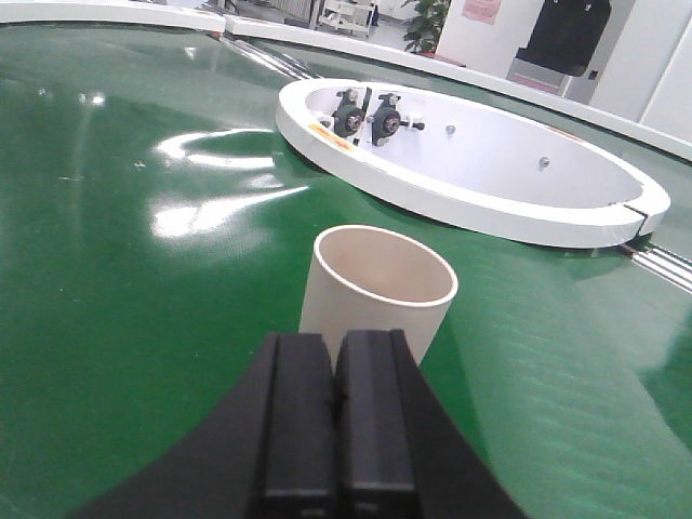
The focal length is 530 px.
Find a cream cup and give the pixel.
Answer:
(378, 290)

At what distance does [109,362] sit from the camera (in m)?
0.306

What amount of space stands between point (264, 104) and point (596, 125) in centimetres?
105.8

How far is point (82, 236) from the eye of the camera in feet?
1.352

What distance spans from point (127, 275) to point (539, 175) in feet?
2.945

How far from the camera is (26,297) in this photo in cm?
33.6

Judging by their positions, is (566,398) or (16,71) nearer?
(566,398)

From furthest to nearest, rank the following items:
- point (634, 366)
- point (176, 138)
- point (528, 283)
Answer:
point (176, 138) → point (528, 283) → point (634, 366)

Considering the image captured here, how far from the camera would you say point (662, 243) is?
2.398 ft

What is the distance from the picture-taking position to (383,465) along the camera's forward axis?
7.9 centimetres

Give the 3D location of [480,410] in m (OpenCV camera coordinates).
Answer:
(0.096, 0.113, 0.348)

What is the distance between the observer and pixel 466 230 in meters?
0.597

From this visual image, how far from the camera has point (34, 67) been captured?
74.5 cm

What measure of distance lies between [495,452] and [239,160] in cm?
43.1

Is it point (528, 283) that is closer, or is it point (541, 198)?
point (528, 283)

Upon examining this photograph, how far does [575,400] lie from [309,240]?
25.2 centimetres

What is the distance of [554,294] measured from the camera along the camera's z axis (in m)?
0.515

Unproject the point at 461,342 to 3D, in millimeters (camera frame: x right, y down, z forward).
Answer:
(98, 82, 410)
